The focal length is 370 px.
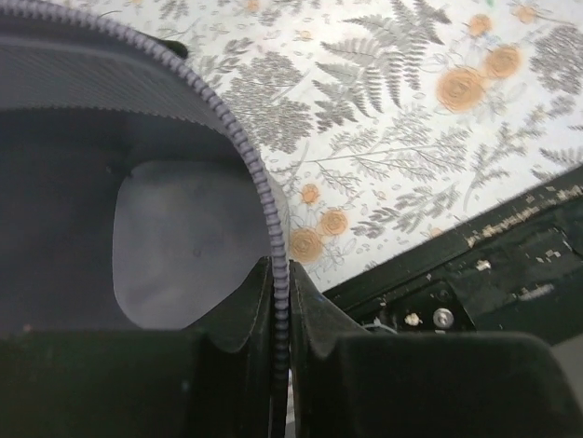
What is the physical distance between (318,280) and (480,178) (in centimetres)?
19.1

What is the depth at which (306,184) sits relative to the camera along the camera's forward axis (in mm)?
391

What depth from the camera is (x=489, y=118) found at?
34.3cm

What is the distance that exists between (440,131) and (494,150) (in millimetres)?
52

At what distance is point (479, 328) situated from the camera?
37.2cm

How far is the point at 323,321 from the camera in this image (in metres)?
0.082

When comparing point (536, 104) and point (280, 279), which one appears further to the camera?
point (536, 104)

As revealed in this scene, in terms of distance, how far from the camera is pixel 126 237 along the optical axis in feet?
0.780

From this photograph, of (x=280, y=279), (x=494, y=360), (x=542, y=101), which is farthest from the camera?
(x=542, y=101)

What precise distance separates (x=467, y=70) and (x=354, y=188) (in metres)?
0.151

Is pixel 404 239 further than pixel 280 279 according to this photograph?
Yes

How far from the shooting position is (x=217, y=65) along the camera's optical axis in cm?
39.5

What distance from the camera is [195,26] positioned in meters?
0.395

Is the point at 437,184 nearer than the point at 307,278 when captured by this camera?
No

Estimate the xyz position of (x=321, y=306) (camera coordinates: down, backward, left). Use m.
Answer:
(0.022, -0.093, -0.008)

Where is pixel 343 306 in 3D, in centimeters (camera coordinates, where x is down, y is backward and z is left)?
(9.6, -40.3, -5.7)

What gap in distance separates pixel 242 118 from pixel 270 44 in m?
0.081

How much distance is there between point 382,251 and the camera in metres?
0.382

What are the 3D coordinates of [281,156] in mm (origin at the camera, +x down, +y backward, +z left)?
(-67, -393, 11)

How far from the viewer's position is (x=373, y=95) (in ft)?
1.192

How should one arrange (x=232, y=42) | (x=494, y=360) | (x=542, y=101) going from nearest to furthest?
(x=494, y=360) < (x=542, y=101) < (x=232, y=42)

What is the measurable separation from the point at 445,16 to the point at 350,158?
15.6 centimetres

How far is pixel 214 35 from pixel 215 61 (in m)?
0.027
